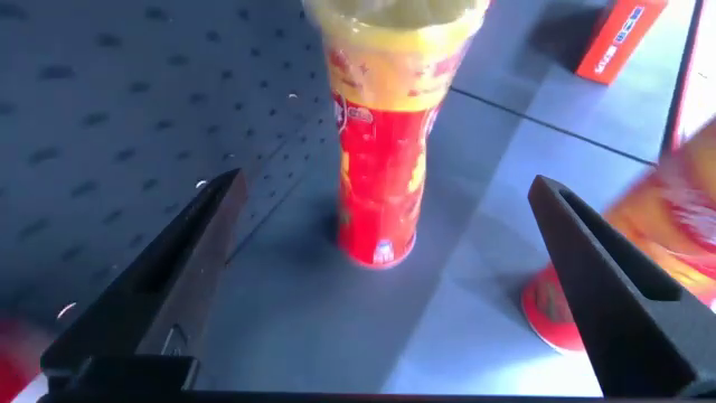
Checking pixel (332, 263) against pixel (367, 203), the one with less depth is pixel (367, 203).
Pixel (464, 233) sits 31.4 cm from the camera.
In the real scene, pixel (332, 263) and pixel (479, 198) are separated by 14.8 cm, point to point.
